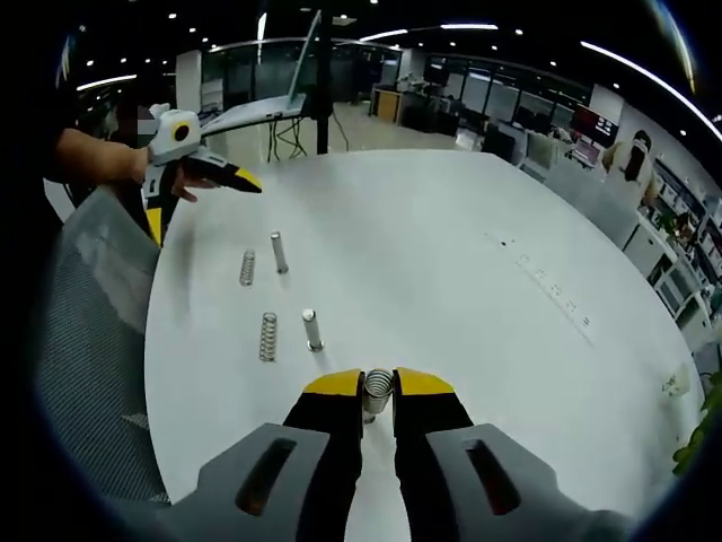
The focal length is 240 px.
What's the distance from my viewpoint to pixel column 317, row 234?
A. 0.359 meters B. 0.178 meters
A. 0.359 meters
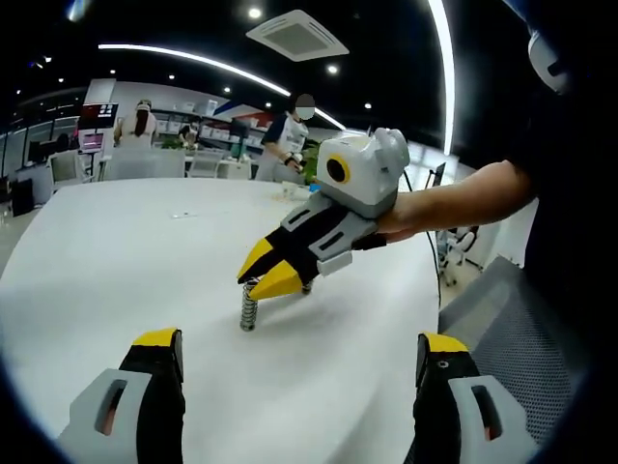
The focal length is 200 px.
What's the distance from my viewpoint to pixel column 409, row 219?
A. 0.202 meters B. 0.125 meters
A. 0.202 meters
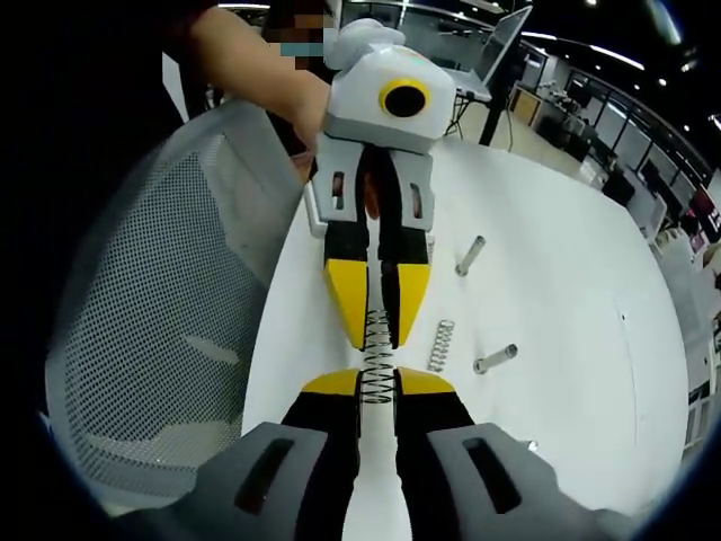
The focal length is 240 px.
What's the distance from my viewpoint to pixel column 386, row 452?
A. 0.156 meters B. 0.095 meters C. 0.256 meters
A. 0.156 meters
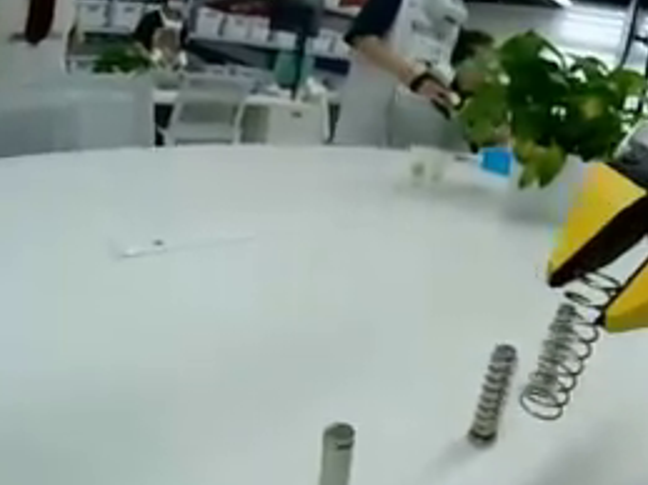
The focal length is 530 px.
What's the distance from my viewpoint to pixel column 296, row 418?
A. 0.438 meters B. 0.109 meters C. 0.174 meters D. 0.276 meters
D. 0.276 meters
